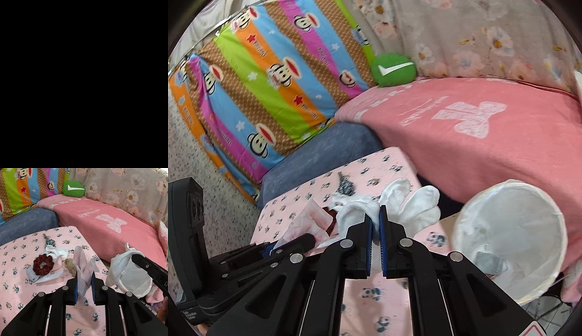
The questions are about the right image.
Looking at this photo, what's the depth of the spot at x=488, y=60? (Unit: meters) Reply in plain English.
From the lens, the spot at x=488, y=60 is about 0.546 meters away.

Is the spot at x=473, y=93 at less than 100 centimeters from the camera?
yes

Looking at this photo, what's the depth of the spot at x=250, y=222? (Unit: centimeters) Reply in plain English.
From where the picture was taken, the spot at x=250, y=222 is about 72.2 centimeters away.

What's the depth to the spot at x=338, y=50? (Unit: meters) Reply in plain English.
The distance between the lens and the spot at x=338, y=50 is 0.864 meters.

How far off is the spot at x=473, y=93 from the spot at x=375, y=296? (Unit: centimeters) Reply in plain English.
The estimated distance from the spot at x=473, y=93 to the spot at x=375, y=296 is 79.1 centimeters.

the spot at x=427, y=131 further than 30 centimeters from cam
yes

